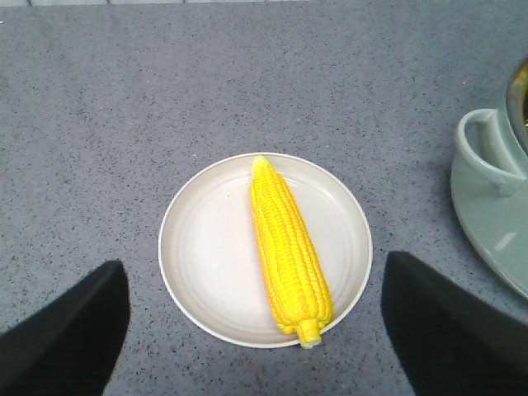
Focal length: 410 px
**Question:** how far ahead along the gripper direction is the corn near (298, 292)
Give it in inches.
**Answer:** In the gripper's forward direction, the gap from the tips to the corn near (298, 292) measures 6.4 inches.

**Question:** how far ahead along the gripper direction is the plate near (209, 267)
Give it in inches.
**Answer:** In the gripper's forward direction, the gap from the tips to the plate near (209, 267) measures 8.8 inches.

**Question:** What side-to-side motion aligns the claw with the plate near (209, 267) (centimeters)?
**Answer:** The arm's lateral step to align the jaws with the plate near (209, 267) is 3.7 centimeters to the left.

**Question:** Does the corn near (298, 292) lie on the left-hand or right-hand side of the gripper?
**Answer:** In this image, the corn near (298, 292) sits on the gripper's right.

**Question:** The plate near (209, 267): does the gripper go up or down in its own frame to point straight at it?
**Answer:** In the end effector's frame, the vertical direction toward the plate near (209, 267) is down.

